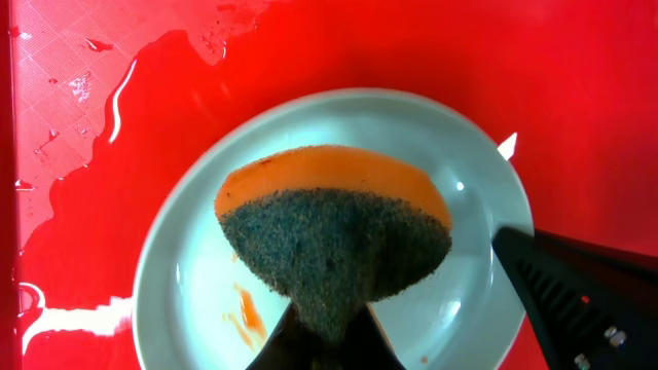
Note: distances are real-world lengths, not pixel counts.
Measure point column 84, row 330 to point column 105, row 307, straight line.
0.013 m
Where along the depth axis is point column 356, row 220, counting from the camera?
0.072 m
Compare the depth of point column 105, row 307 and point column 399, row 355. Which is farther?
point column 399, row 355
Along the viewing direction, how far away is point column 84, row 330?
0.141 m
